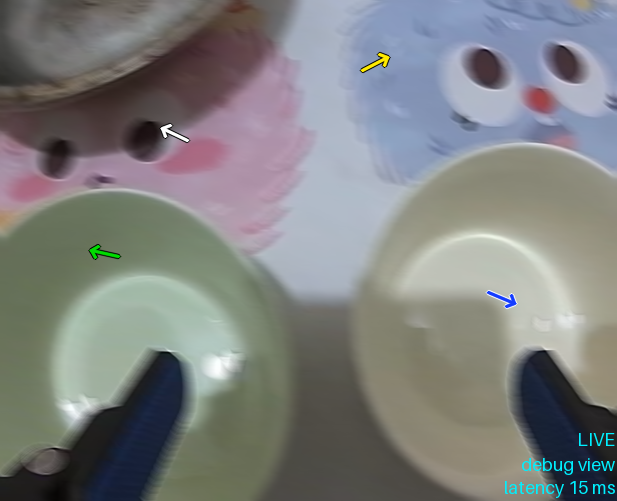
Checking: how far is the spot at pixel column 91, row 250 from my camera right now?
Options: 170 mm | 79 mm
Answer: 170 mm
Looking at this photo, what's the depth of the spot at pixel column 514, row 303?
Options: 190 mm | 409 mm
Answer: 190 mm
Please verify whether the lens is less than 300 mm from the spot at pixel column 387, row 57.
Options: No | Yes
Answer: Yes
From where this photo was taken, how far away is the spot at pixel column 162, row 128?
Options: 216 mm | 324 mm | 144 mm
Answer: 216 mm
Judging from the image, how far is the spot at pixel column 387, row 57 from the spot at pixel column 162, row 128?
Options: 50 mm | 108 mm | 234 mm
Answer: 108 mm
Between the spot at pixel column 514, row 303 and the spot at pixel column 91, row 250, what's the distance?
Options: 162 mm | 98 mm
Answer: 162 mm
